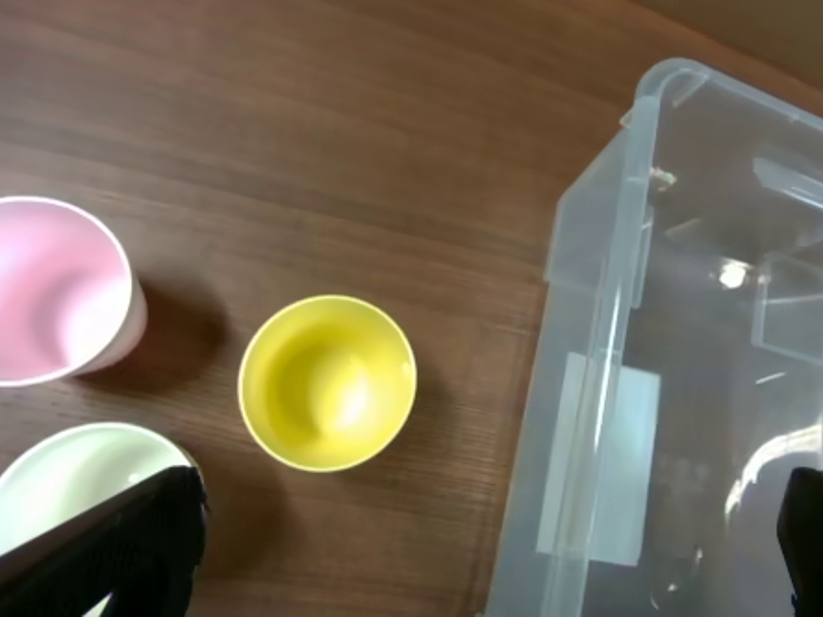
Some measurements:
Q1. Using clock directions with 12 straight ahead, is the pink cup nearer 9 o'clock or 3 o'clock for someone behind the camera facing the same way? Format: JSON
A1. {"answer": "9 o'clock"}

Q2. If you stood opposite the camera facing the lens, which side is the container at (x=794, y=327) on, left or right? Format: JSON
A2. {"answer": "left"}

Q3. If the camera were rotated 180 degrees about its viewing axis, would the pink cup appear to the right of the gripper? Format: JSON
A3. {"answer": "yes"}

